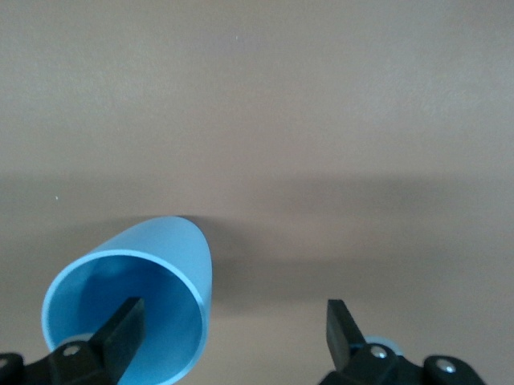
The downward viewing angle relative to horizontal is 79°.
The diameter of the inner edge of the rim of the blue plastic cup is 2.9 inches.
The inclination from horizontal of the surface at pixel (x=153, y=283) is 77°.
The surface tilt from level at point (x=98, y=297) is 89°.
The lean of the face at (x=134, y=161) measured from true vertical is 90°.
